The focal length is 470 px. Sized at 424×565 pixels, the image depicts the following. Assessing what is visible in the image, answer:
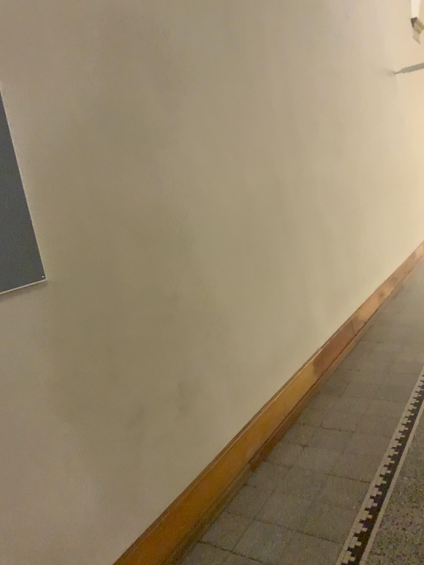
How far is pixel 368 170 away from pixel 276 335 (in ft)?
8.27

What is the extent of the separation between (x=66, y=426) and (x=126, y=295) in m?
0.50

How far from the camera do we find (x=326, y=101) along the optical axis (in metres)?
3.63

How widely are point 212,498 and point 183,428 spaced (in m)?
0.37

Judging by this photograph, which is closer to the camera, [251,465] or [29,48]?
[29,48]

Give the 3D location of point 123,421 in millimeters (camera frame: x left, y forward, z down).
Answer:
(320, 1713, 532)

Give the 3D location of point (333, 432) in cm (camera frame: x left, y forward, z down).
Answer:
(-68, 258, 86)

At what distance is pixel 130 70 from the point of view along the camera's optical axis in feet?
5.91

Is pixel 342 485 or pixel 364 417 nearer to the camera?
pixel 342 485

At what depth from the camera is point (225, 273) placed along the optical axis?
2338 millimetres

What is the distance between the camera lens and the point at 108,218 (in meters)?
1.69

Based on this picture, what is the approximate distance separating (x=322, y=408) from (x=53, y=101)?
89.0 inches

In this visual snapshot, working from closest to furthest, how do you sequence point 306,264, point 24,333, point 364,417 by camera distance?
1. point 24,333
2. point 364,417
3. point 306,264

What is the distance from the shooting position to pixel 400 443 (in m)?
2.38

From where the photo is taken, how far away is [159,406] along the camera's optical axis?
1.89m

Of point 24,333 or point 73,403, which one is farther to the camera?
point 73,403

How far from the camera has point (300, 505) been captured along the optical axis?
2.05 meters

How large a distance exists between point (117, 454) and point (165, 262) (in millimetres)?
763

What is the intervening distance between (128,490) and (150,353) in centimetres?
50

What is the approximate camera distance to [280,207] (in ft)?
9.39

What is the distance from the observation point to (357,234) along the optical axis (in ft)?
13.6

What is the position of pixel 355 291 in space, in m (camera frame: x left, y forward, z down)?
(-1.27, 4.10, 0.13)

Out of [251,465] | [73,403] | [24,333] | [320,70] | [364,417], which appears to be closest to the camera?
[24,333]
